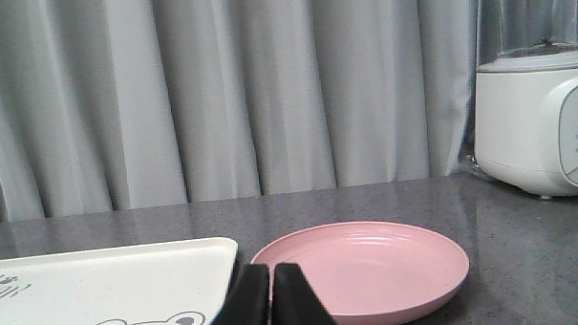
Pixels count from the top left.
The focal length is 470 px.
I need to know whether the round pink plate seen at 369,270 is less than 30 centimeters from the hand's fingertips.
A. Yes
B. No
B. No
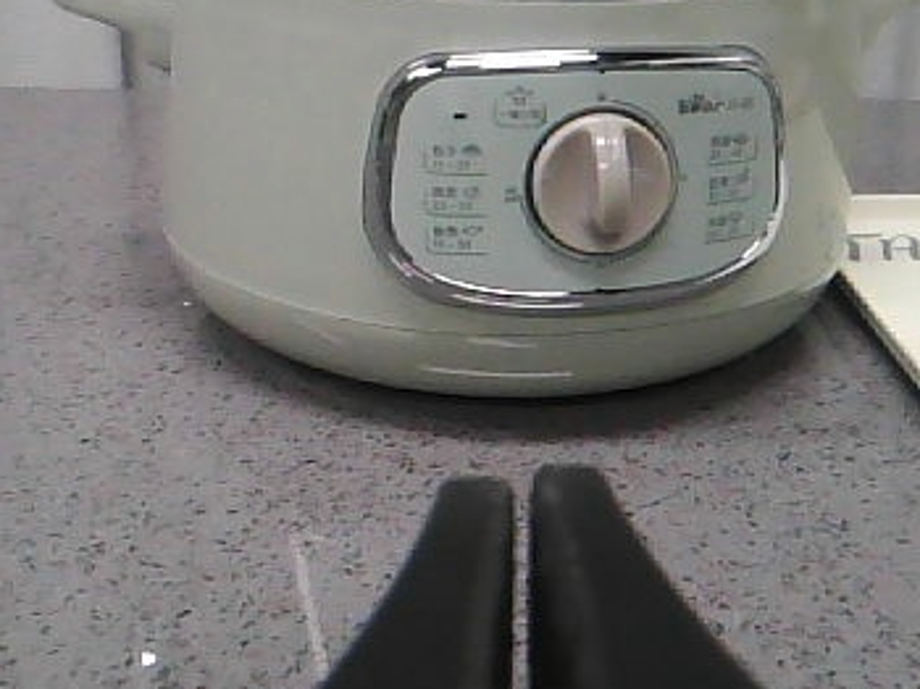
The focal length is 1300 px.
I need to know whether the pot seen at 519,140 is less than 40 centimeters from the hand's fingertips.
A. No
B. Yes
B. Yes
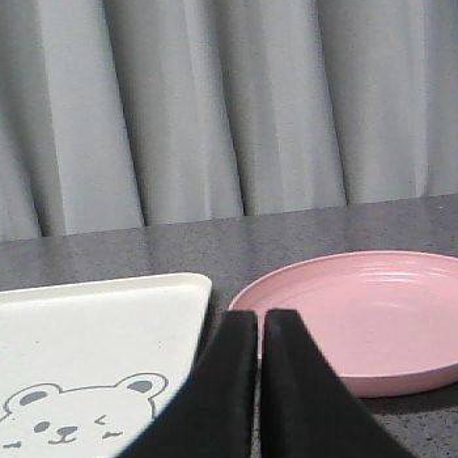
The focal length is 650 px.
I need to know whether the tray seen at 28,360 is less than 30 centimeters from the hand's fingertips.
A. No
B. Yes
A. No
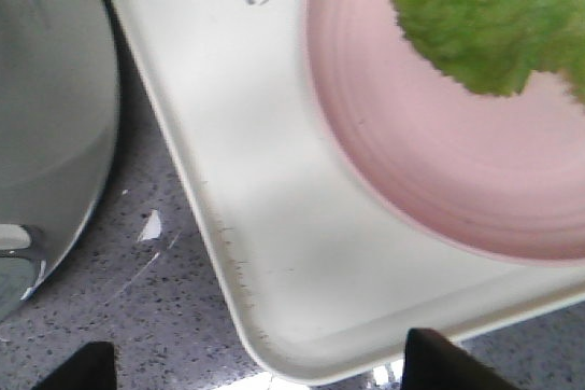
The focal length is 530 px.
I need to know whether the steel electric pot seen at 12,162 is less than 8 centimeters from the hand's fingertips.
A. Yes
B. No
B. No
